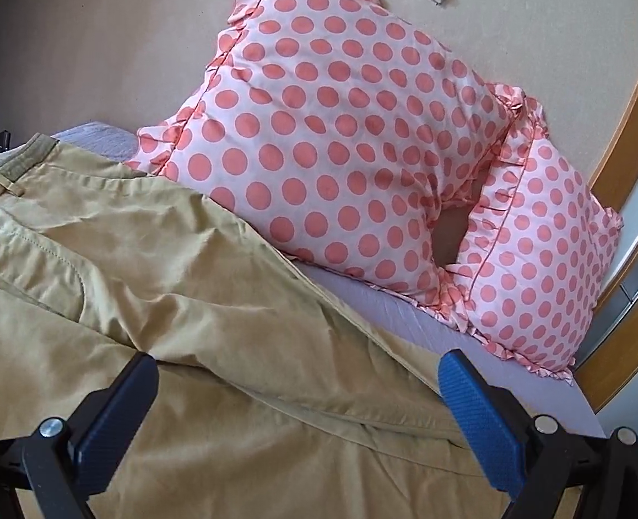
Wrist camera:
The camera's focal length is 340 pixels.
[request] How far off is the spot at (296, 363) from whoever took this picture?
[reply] ~22.1 cm.
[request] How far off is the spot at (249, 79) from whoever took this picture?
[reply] ~35.3 cm.
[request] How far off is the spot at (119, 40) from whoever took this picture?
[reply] ~40.3 cm.
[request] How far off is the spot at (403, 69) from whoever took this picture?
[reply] ~39.7 cm.
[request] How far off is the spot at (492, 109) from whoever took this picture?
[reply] ~44.4 cm.
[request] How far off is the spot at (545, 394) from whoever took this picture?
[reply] ~47.9 cm.
